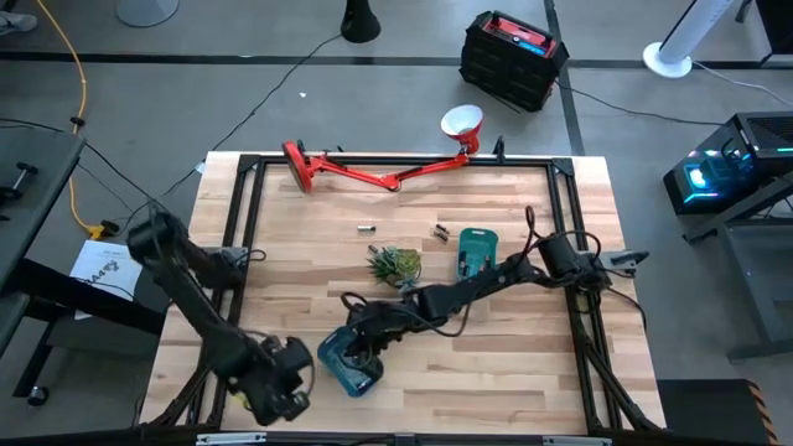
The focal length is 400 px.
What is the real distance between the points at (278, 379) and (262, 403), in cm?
11.5
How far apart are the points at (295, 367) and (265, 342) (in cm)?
11.0
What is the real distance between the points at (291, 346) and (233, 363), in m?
0.159
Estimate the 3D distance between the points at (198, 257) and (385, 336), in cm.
41.4
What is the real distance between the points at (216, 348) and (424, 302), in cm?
37.3
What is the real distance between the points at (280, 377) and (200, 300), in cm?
23.9
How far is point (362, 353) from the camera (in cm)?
78.3
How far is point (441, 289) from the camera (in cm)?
75.2
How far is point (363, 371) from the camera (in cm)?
76.3
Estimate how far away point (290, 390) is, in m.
0.804
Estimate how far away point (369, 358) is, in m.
0.781
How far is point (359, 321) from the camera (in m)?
0.782
